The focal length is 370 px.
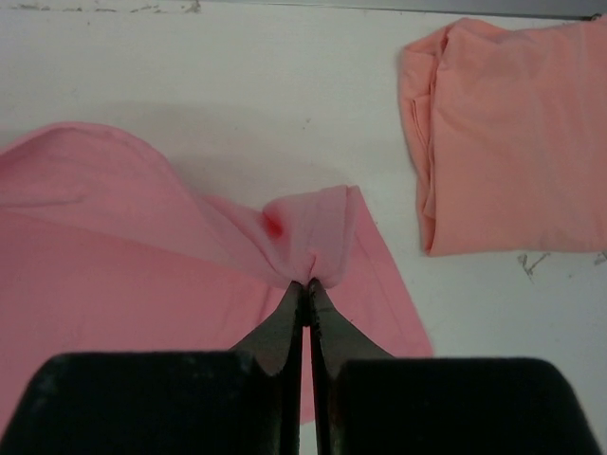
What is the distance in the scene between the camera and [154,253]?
0.357 meters

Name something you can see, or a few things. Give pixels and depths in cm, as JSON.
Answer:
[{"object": "salmon-orange t-shirt", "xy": [503, 133], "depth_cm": 35.2}]

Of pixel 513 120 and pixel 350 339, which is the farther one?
pixel 513 120

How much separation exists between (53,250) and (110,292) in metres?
0.067

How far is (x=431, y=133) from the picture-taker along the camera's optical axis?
35.5 cm

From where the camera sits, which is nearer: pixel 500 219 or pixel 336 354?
pixel 336 354

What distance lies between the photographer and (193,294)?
1.187 ft

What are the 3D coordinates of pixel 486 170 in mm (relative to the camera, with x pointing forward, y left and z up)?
(350, -165, 60)

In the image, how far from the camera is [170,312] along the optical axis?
1.187 ft

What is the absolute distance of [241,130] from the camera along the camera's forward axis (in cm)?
36.9

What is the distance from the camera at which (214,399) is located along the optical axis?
0.031 meters

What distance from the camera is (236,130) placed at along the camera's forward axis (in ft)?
1.211

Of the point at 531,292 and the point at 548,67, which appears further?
the point at 531,292

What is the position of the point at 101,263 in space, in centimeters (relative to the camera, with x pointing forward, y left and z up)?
(35.7, 20.3, -3.0)

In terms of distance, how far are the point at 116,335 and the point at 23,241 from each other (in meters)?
0.125

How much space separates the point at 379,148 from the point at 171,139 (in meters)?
0.208

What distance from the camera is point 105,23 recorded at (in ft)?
1.187

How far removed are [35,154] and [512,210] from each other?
414 millimetres
